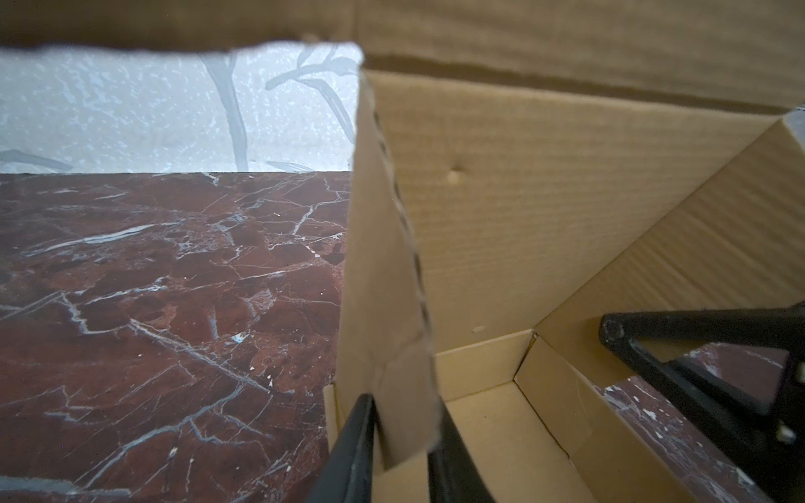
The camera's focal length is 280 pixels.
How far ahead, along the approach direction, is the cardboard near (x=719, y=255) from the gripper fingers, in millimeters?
41

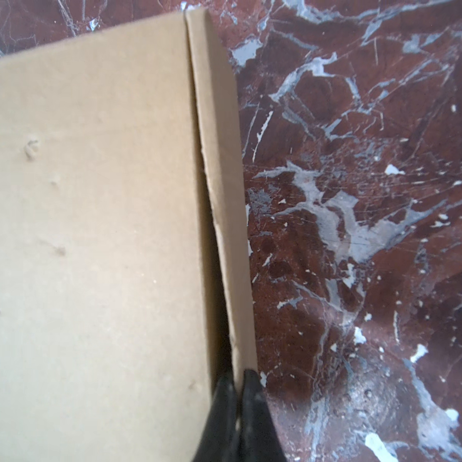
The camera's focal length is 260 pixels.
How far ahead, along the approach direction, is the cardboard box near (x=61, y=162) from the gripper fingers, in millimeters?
26

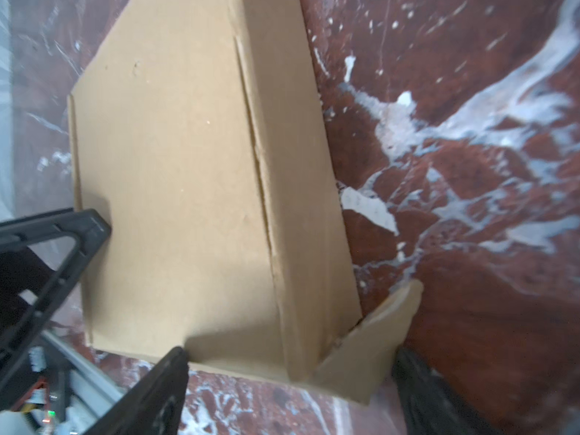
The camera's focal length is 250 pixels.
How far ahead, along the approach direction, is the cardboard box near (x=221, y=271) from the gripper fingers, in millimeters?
5

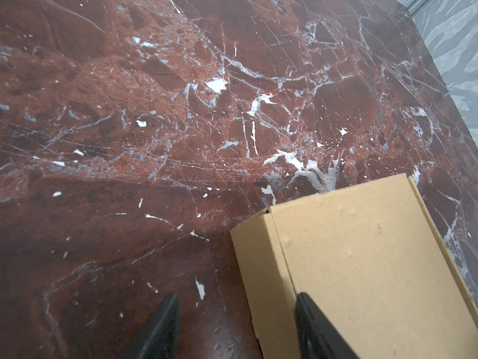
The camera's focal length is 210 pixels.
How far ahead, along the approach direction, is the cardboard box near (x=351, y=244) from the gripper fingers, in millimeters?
34

